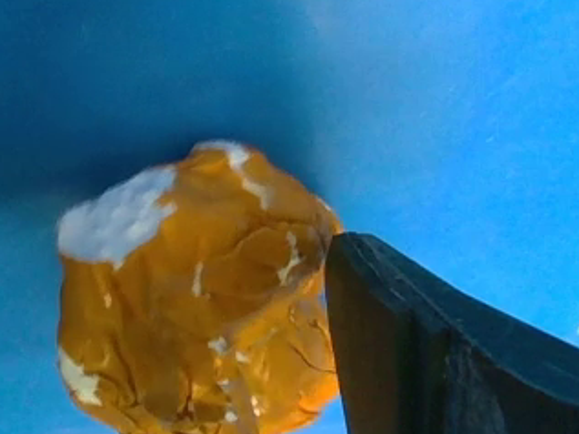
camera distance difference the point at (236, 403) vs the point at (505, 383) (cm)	6.2
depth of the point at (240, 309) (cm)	13.6
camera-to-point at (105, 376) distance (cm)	14.0
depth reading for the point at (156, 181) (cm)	13.4
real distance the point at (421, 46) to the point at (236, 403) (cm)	7.1
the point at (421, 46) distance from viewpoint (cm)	14.3
